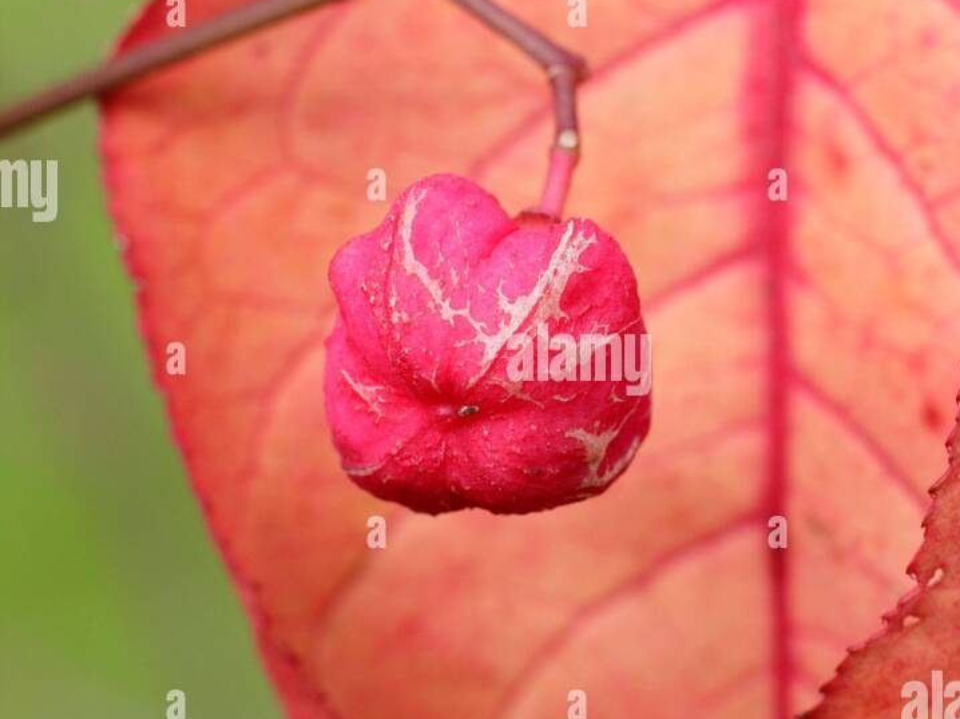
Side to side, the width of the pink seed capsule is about 1.3 centimeters.
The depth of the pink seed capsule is 13.0 centimeters.
